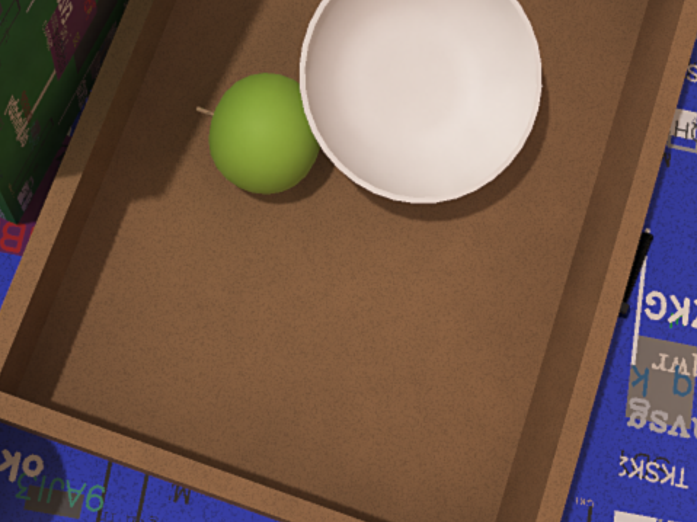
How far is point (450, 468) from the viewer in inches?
25.56

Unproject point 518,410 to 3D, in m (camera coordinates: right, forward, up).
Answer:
(0.098, 0.663, -0.087)

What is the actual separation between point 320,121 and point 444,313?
136 millimetres

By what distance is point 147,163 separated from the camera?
2.166 ft

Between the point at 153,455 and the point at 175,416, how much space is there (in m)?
0.077

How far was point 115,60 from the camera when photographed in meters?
0.596

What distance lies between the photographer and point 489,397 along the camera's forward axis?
0.662 meters

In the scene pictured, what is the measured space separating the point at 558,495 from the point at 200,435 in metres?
0.196

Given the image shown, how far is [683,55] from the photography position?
648mm

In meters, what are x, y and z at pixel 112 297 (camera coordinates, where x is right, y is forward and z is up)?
(-0.133, 0.640, -0.021)

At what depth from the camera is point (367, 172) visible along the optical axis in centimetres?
63.1

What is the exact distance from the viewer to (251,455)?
0.633 metres

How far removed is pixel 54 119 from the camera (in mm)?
615

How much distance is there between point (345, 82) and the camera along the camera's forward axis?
645 mm

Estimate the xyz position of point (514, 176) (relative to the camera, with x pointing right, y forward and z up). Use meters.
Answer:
(0.100, 0.694, 0.051)
